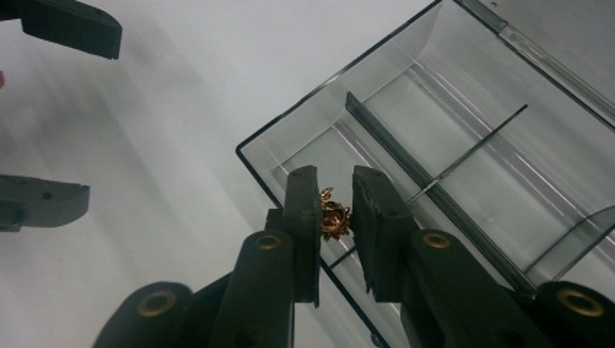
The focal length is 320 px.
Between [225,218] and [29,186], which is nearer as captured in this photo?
[29,186]

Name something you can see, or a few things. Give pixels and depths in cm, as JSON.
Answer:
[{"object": "small gold ornament", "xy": [334, 216], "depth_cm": 10.0}]

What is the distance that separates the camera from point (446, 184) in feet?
0.530

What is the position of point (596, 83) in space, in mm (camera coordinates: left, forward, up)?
(-156, 169, 49)

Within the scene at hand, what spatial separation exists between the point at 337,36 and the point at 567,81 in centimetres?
12.0

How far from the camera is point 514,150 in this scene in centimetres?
16.3

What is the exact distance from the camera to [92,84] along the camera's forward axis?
20.1 centimetres

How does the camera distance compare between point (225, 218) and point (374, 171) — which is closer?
point (374, 171)

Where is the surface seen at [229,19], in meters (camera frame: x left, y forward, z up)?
(0.051, 0.206, 0.101)

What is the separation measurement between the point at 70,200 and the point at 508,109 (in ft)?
0.677

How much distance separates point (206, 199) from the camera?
0.173 m

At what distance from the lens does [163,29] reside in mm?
208

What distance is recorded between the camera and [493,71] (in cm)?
17.6

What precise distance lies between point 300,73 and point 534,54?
116mm

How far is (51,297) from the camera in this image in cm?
16.5

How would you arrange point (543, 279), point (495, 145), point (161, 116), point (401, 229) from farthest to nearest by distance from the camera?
1. point (161, 116)
2. point (495, 145)
3. point (543, 279)
4. point (401, 229)

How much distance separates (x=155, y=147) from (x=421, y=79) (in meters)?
0.159

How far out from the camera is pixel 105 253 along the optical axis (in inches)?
6.68
